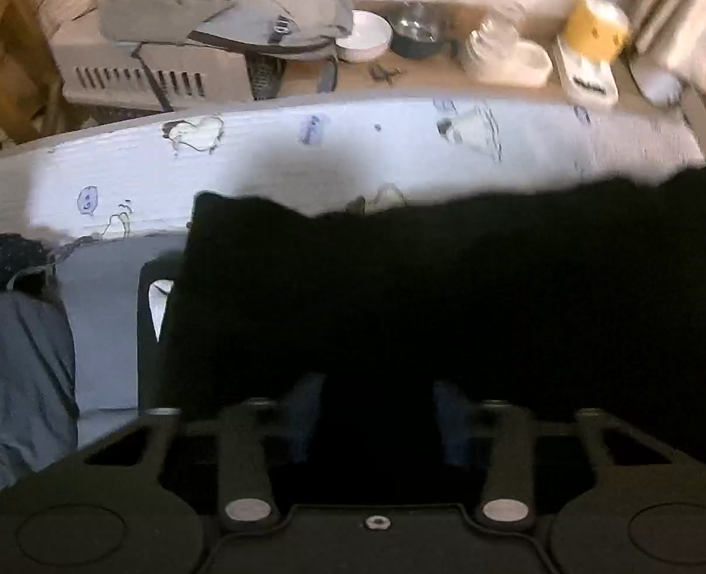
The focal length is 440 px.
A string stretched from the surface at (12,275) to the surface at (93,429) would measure 12.9 cm.
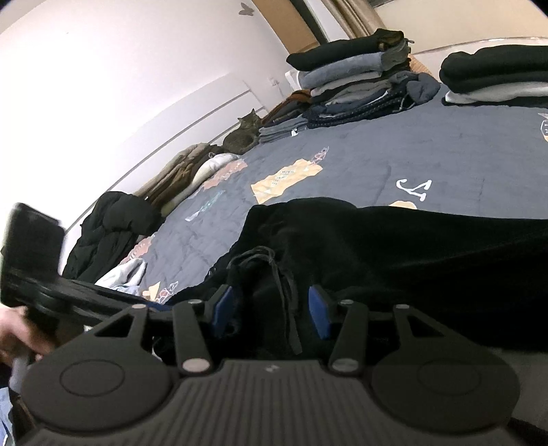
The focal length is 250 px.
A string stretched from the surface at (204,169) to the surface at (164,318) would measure 127.2 cm.
